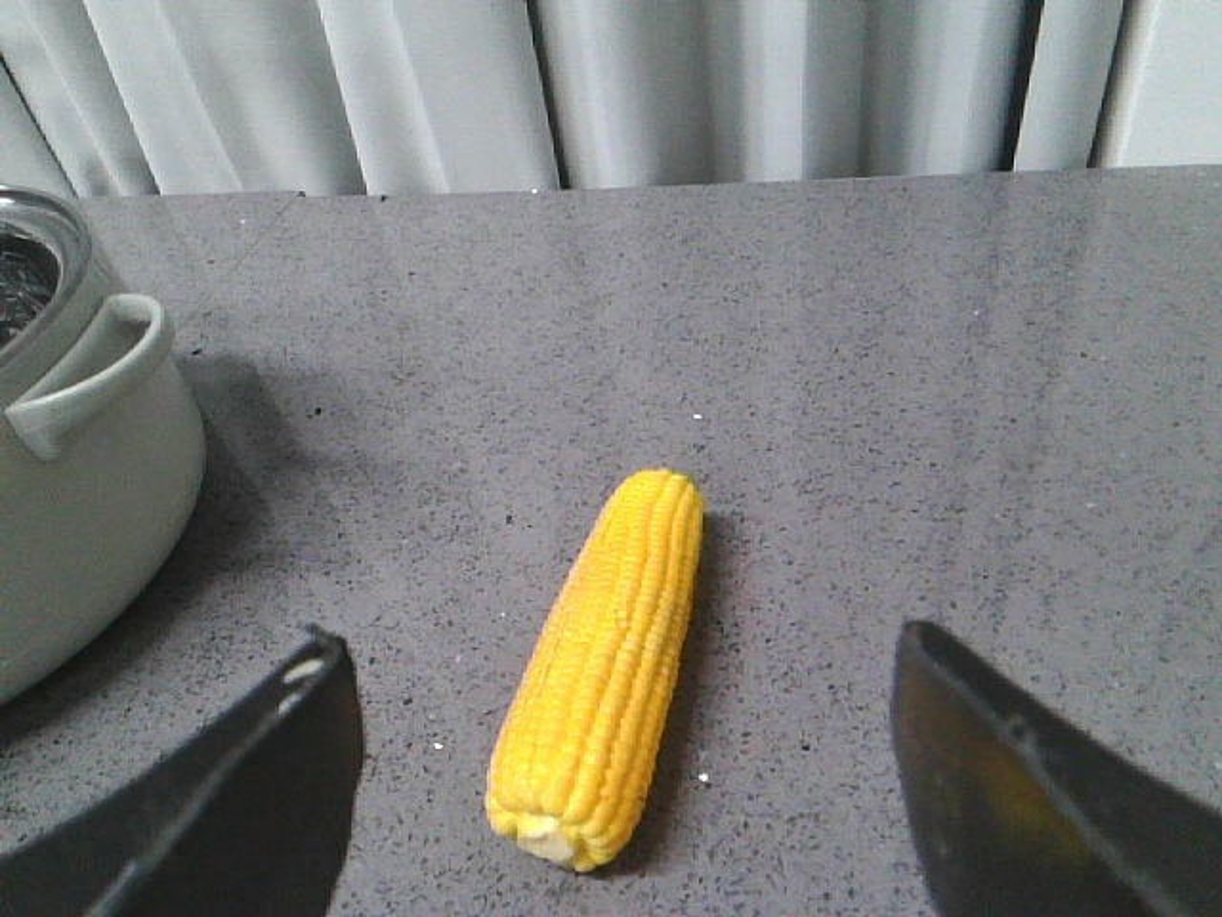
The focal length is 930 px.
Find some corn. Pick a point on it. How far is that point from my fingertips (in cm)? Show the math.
Where the fingertips would meet: pixel (623, 692), depth ≈ 11.7 cm
Corn: pixel (602, 660), depth ≈ 30.5 cm
Forward = object depth − fingertip depth = 30.5 − 11.7 = 18.8 cm
Right of the fingertips ≈ -0.6 cm
Down from the fingertips ≈ 4.0 cm
Total distance = √(forward² + right² + down²) = √(18.8² + (-0.6)² + 4.0²) = 19.2 cm
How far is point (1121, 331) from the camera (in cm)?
47.4
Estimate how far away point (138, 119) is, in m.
0.708
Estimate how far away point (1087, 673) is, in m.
0.333
